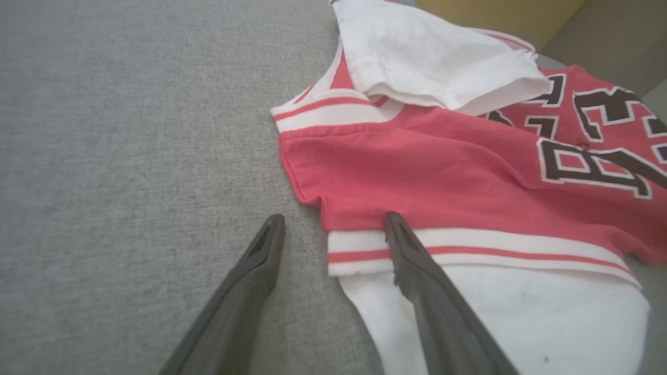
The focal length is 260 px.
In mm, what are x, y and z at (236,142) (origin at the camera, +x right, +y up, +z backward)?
(-44, 26, -115)

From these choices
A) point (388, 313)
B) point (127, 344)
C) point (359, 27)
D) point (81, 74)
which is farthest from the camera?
point (359, 27)

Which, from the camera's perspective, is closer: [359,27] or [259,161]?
[259,161]

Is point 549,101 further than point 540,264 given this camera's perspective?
Yes

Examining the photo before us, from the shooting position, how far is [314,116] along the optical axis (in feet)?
0.39

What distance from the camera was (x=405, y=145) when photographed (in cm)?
11.9

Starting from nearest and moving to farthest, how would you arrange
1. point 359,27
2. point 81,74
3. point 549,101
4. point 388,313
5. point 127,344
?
point 127,344 < point 388,313 < point 81,74 < point 359,27 < point 549,101

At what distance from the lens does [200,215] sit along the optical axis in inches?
3.73

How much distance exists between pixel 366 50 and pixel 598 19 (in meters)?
0.73

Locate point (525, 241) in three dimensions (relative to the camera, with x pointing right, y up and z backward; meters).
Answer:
(0.092, -0.020, -0.120)

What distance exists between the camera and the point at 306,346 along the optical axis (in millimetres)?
85

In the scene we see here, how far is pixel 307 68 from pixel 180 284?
141 mm

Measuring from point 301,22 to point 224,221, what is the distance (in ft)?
0.60

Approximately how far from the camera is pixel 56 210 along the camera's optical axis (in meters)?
0.08

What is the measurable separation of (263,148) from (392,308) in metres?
0.09

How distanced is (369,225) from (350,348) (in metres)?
0.05

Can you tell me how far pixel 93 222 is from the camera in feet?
0.27

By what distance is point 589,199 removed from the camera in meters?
0.14

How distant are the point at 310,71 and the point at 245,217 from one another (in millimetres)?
109

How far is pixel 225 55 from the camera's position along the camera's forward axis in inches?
5.81

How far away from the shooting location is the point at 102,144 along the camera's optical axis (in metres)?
0.10

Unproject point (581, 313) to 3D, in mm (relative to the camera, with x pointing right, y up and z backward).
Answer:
(108, -50, -105)

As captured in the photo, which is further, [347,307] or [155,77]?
[155,77]
